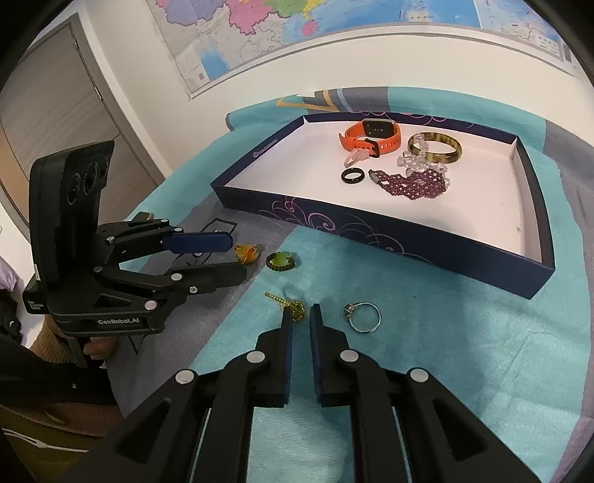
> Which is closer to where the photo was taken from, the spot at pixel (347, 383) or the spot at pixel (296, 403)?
spot at pixel (347, 383)
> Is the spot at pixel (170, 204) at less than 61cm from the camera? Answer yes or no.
yes
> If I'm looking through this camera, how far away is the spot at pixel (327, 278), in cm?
14.6
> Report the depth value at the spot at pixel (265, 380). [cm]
6.9
